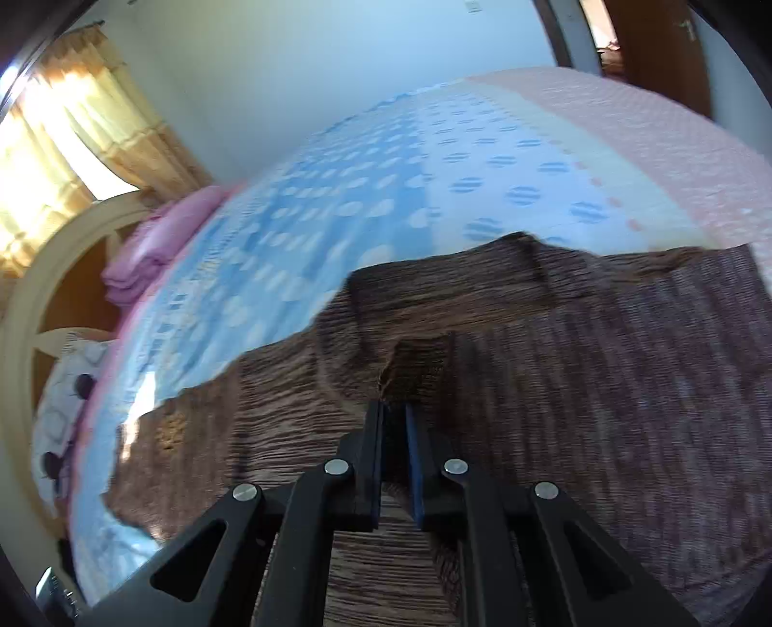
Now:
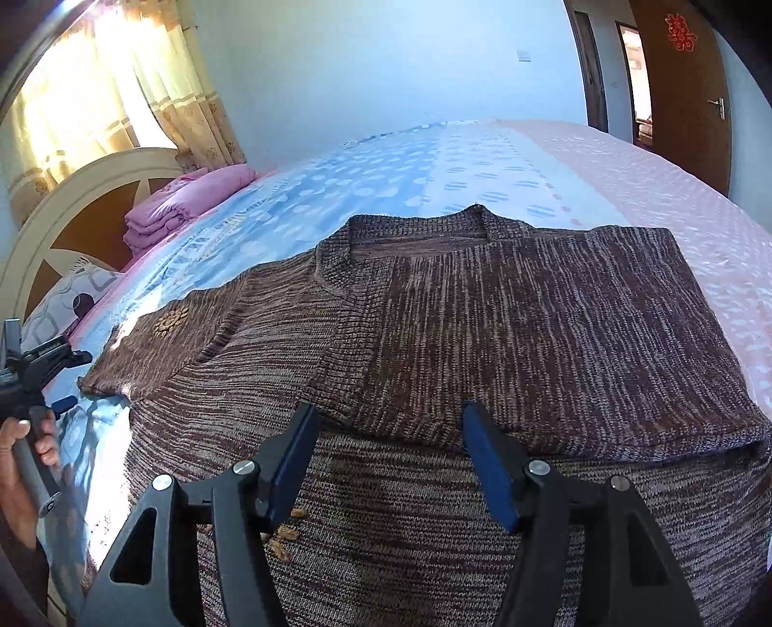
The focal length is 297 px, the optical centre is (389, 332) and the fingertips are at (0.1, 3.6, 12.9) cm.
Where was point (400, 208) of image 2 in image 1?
[405, 234]
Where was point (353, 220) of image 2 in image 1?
[352, 277]
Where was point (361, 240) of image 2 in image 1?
[368, 306]
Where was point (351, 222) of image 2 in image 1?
[349, 281]
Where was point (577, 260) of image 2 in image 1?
[673, 323]
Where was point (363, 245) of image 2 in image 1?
[373, 313]
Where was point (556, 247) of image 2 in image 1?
[644, 302]
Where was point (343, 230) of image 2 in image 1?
[341, 294]
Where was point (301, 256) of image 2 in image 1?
[295, 340]
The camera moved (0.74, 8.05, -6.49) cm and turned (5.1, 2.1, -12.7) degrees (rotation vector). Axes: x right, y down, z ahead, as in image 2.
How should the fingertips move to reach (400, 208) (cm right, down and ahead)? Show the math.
Same point in image 1: (405, 234)
Lens distortion: too large to triangulate
Depth ≈ 31.2 cm
Right of the camera ≈ 1.3 cm
Down from the camera ≈ -13.9 cm
Offset = (right, down, depth) - fingertips = (1.3, -13.9, 31.2) - (0.1, 3.6, 12.9) = (1.2, -17.5, 18.3) cm
Is that point where the fingertips would close? no
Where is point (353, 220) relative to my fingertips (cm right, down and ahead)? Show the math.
Same point in image 1: (352, 277)
Lens distortion: too large to triangulate
Depth ≈ 26.2 cm
Right of the camera ≈ -3.3 cm
Down from the camera ≈ -10.4 cm
Offset = (right, down, depth) - fingertips = (-3.3, -10.4, 26.2) - (0.1, 3.6, 12.9) = (-3.4, -14.0, 13.3) cm
Is that point where the fingertips would close? no
